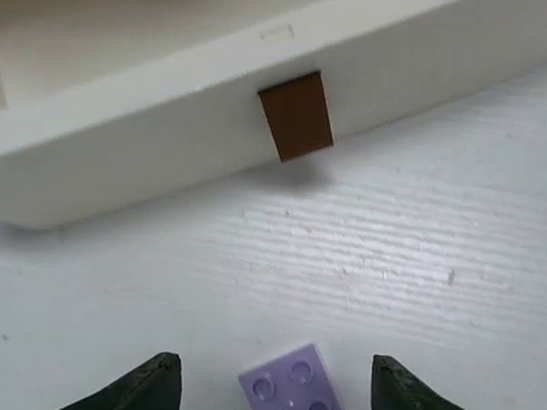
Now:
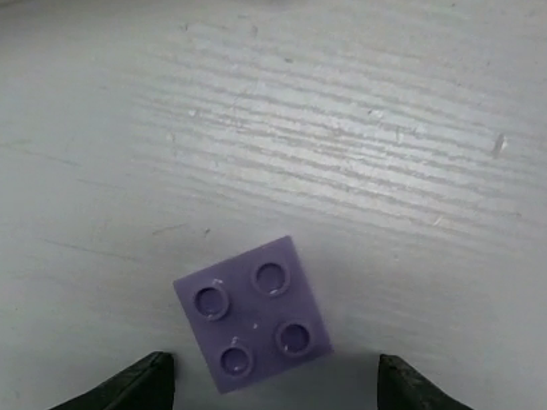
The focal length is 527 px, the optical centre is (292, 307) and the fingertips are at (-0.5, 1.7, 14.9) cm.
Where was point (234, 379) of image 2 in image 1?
out of view
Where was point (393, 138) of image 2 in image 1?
[380, 276]
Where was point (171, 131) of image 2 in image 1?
[234, 277]
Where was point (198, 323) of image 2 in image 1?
[255, 403]
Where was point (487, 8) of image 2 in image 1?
[436, 192]
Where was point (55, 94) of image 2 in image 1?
[161, 257]
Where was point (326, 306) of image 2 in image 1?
[339, 388]
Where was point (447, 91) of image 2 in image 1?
[414, 244]
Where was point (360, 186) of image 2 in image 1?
[360, 308]
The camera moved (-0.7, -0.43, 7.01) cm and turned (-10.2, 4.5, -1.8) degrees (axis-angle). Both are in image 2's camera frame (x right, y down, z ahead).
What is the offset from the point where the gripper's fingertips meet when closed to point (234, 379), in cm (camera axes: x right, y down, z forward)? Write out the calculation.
Same point in image 1: out of view, so can't triangulate
Estimated depth ≈ 13.2 cm
Right of the camera = (x − centre x) × depth ÷ focal length = (234 − 292) × 13.2 ÷ 527 = -1.5 cm
Down from the camera = (y − centre y) × depth ÷ focal length = (379 − 307) × 13.2 ÷ 527 = 1.8 cm
Offset = (right, down, depth) − fingertips = (-1.5, 1.8, 13.2) − (-0.5, 1.7, 14.9) = (-1.0, 0.1, -1.7) cm
If I closed now, would that point be between the fingertips? maybe
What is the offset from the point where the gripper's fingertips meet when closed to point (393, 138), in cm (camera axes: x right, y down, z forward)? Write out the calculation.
Same point in image 1: (380, 276)
Lens distortion: small
With the camera's turn undone = (380, 276) rotated by (10.2, -4.5, 1.8) degrees = (342, 183)
Parallax in x = 342 − 393 = -51 px
Pixels from centre = 342 − 292 = 50 px
Depth = (focal length × move right − pixels from centre × move ahead) ÷ parallax = (527 × (-0.7) − 50 × 7.01) ÷ (-51) = (-368.9 − 350.5) ÷ (-51) = -719.4 ÷ (-51) = 14.1 cm
Right of the camera = (x − centre x) × depth ÷ focal length = (393 − 292) × 14.1 ÷ 527 = 2.7 cm
Down from the camera = (y − centre y) × depth ÷ focal length = (138 − 307) × 14.1 ÷ 527 = -4.5 cm
Offset = (right, down, depth) − fingertips = (2.7, -4.5, 14.1) − (-0.5, 1.7, 14.9) = (3.2, -6.2, -0.8) cm
If I closed now, would that point be between the fingertips? no
